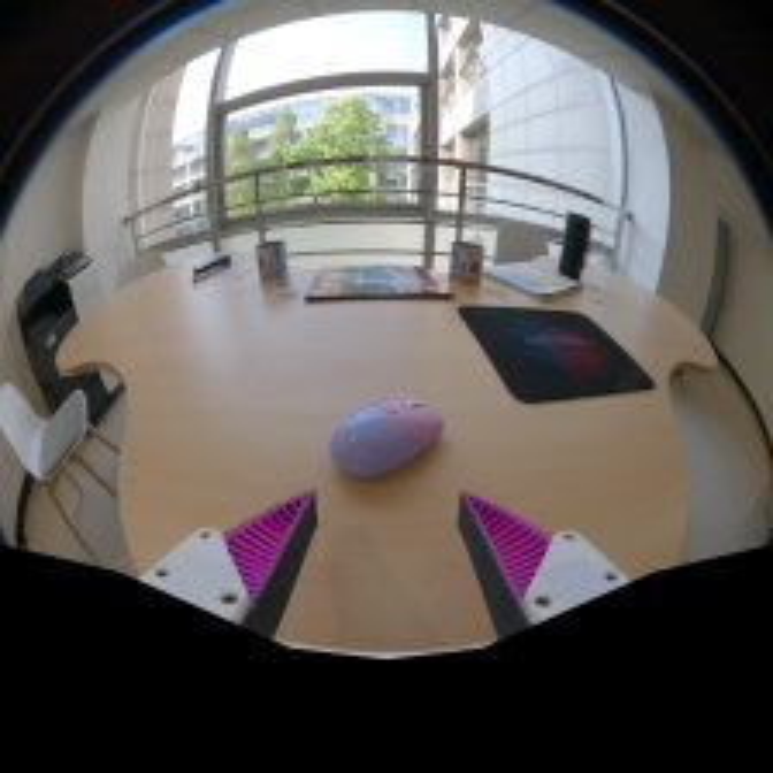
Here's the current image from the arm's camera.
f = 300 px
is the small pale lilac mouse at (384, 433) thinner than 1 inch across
no

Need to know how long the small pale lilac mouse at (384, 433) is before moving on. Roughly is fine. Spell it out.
three inches

